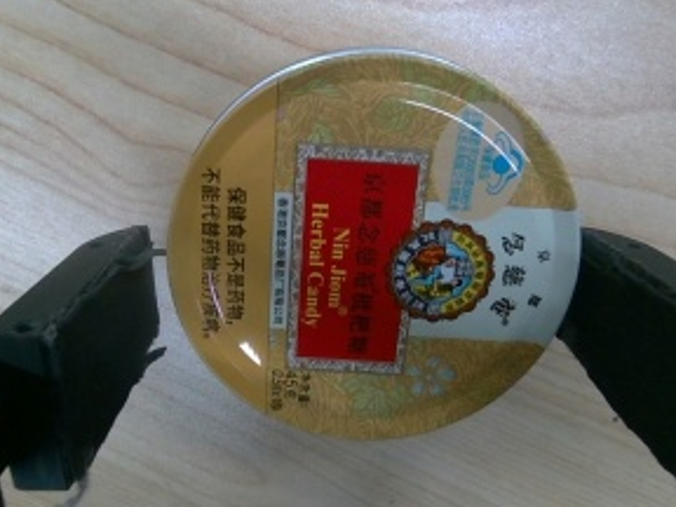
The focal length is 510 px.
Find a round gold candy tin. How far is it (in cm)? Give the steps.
Location: (374, 233)
Endpoints: (170, 244), (578, 244)
Size in the image = 578 − 170 = 408 px
Physical size ≈ 6.8 cm
Distance = focal length × physical size ÷ size in the image = 510 × 6.8 ÷ 408 = 8.5 cm
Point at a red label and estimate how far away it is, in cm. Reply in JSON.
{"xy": [360, 198], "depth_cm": 8.2}
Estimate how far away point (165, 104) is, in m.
0.101
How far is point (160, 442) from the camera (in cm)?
12.5
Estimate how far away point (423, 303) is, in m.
0.088
